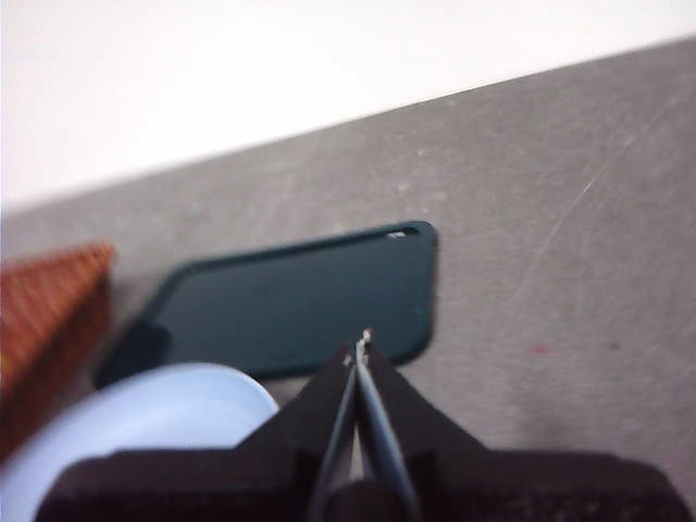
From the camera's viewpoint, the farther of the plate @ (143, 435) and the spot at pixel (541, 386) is the plate @ (143, 435).
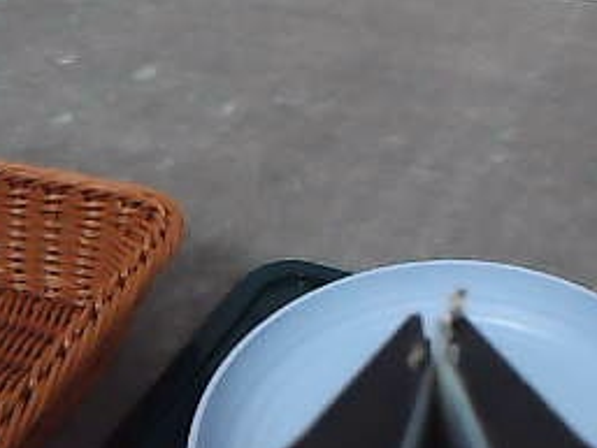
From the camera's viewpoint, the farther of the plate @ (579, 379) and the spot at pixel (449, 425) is the plate @ (579, 379).
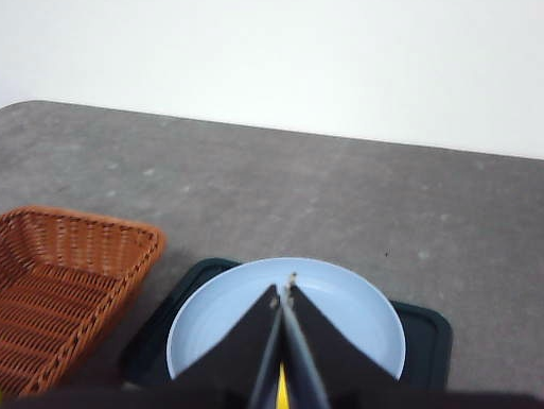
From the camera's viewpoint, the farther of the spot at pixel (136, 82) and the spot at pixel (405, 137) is the spot at pixel (136, 82).
